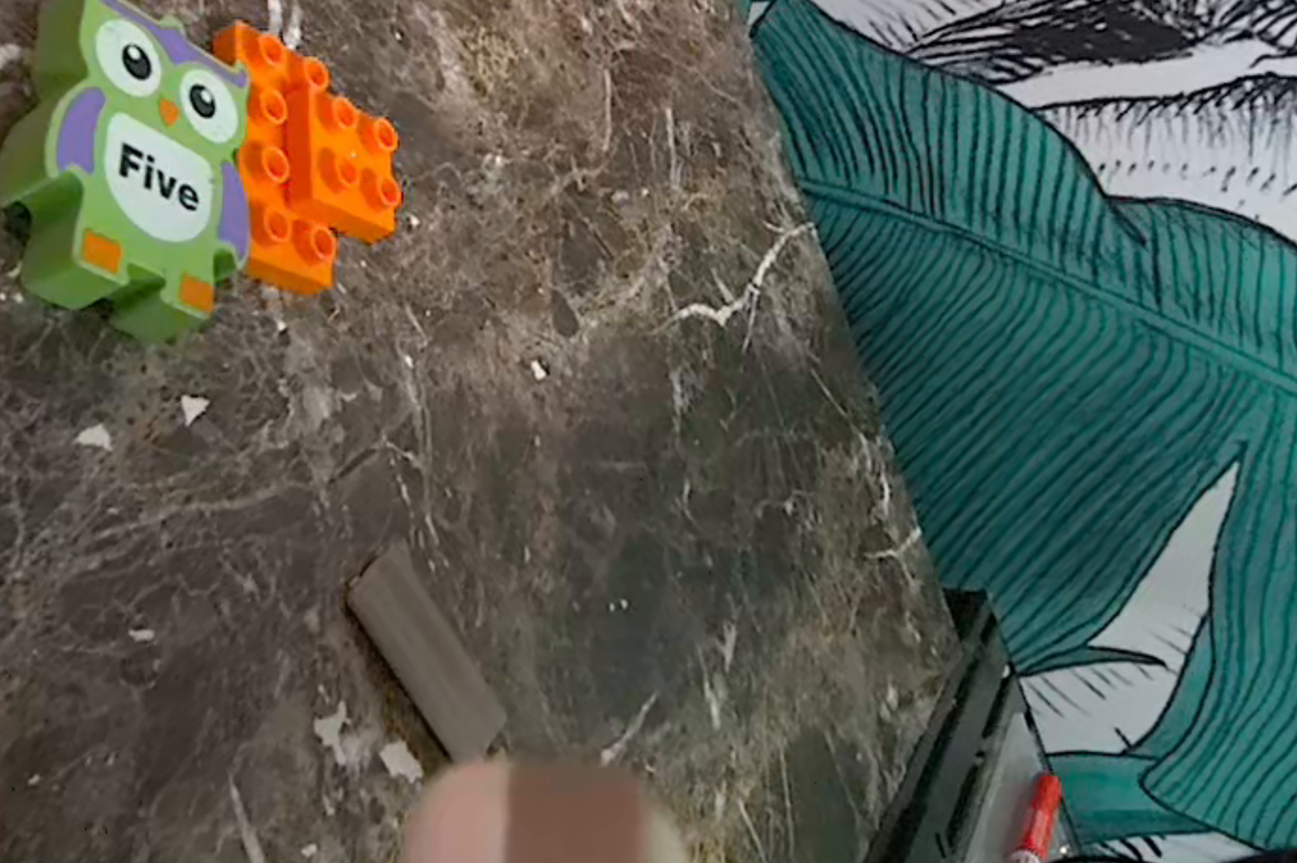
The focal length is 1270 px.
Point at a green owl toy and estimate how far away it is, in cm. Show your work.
Location: (114, 168)
Opposite edges: (90, 305), (175, 30)
Apparent size = √((175 - 90)² + (305 - 30)²) = 288 px
Real size ≈ 6.8 cm
Distance from the camera = focal length · real size / apparent size = 1270 · 6.8 / 288 = 30.0 cm
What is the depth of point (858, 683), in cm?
57.3
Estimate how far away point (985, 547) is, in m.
0.758
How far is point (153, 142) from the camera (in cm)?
28.7
